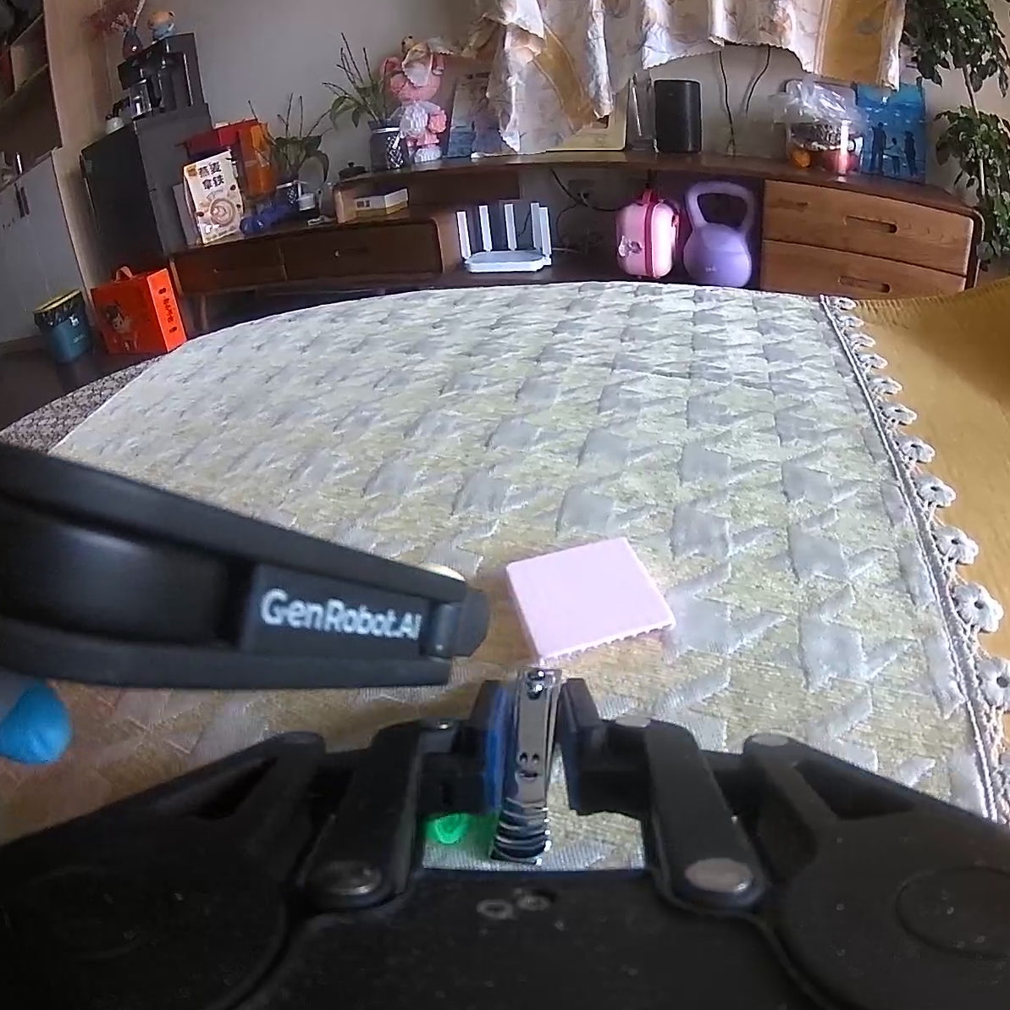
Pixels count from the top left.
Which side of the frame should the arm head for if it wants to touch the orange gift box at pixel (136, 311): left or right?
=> left
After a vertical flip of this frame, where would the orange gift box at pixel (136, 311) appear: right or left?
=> left
